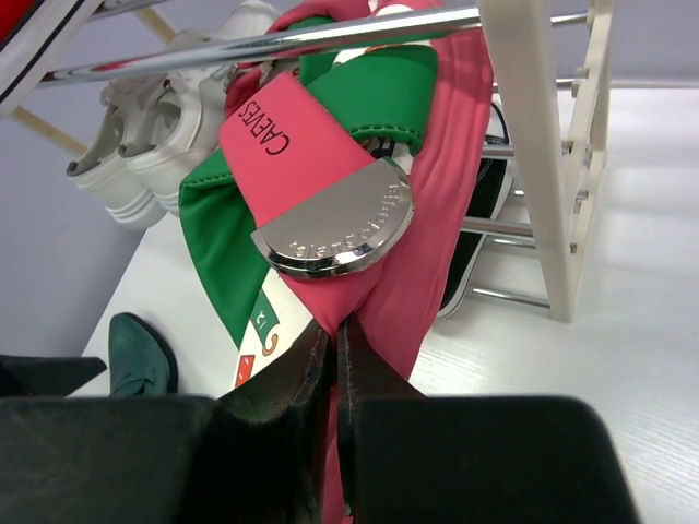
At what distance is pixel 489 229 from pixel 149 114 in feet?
1.057

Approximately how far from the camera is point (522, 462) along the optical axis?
3.1cm

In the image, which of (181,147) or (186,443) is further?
(181,147)

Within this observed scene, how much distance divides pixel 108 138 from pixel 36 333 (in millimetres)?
484

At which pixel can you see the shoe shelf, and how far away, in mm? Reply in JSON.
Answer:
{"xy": [532, 153], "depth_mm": 171}

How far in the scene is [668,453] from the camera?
34.0cm

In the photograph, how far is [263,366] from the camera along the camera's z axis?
178mm

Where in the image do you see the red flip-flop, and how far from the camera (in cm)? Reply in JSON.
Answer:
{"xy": [318, 153], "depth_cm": 14.8}

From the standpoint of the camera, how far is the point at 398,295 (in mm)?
150

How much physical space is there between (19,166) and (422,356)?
2.114 feet

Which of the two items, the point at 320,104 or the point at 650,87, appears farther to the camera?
the point at 650,87

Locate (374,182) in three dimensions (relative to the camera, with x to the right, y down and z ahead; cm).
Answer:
(0.7, -2.5, 13.3)

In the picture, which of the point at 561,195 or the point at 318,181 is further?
the point at 561,195

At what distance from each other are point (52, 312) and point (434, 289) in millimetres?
786

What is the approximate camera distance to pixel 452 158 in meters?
0.163

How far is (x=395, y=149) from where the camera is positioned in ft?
0.522

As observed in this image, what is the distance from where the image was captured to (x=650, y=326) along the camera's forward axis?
37.7 cm

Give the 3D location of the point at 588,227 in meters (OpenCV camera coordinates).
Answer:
(0.218, -0.034, 0.395)

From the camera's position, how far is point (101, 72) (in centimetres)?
26.5
